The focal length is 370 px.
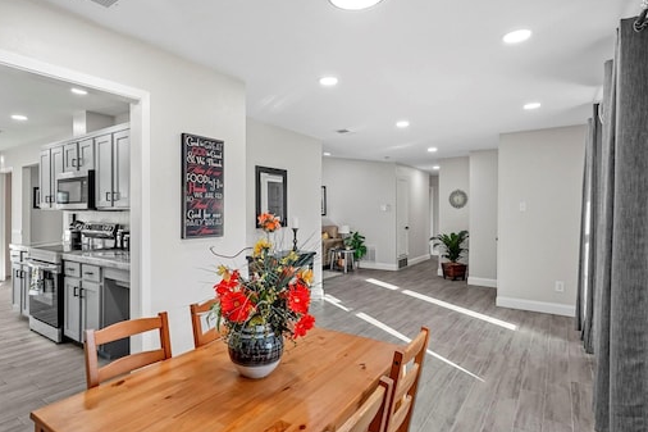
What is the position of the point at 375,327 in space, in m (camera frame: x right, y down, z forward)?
(0.58, 1.29, 4.38)

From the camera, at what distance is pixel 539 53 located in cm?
276

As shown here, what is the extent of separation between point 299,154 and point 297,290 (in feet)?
13.8

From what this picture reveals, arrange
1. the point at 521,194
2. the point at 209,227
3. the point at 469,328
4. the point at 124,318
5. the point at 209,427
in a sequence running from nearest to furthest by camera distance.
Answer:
1. the point at 209,427
2. the point at 209,227
3. the point at 124,318
4. the point at 469,328
5. the point at 521,194

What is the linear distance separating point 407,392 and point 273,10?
205 cm

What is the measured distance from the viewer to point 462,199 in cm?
799

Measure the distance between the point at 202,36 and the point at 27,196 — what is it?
5.89m

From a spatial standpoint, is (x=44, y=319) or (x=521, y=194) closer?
(x=44, y=319)

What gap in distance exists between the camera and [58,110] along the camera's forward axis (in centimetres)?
413

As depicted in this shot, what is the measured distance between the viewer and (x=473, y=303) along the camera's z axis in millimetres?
5683

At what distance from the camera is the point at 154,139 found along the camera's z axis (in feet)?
8.05

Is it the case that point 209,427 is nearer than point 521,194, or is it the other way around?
point 209,427

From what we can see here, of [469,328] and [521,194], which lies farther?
[521,194]

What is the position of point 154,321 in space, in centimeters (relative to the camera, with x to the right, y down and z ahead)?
(-79, 48, 165)

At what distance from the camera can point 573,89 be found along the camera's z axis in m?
3.55

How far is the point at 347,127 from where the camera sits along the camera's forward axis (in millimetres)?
5038

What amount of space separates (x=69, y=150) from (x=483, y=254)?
22.1 feet

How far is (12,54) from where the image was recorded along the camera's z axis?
68.2 inches

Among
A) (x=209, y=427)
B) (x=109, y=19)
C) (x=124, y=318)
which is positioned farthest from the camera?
(x=124, y=318)

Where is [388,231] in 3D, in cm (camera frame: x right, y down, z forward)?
(143, 34, 845)

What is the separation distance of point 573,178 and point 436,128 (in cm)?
183

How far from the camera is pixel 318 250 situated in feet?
19.7

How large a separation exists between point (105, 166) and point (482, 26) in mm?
3661
